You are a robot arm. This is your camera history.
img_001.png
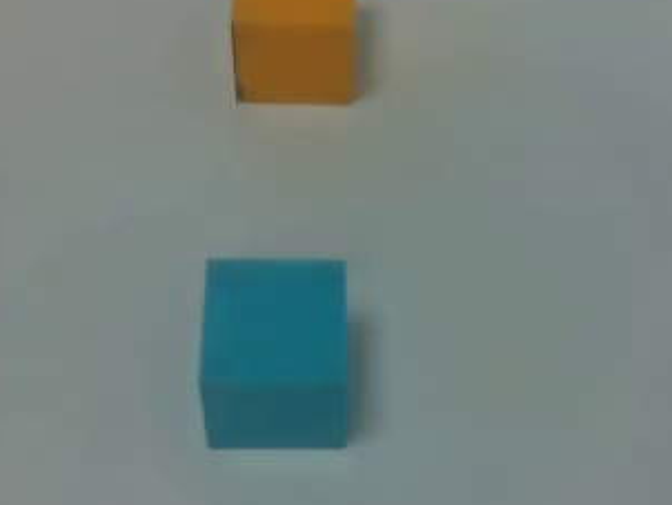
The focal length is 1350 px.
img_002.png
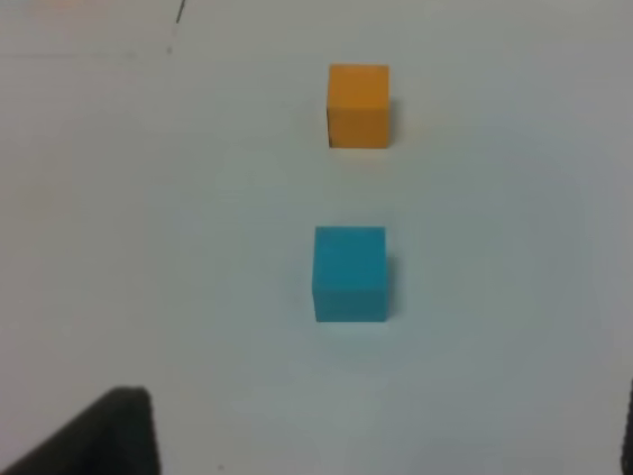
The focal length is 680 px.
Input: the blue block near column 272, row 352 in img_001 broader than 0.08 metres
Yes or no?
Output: no
